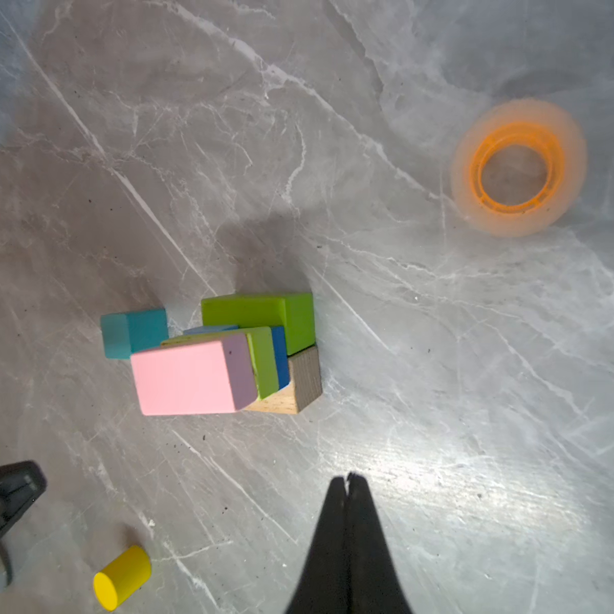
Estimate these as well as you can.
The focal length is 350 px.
[request] I'm about to grab the pink block. How wide is it?
[reply] 3 cm
[request] Hey, which is nearer the camera, the teal cube located at 135,331 or the pink block?
[reply] the pink block
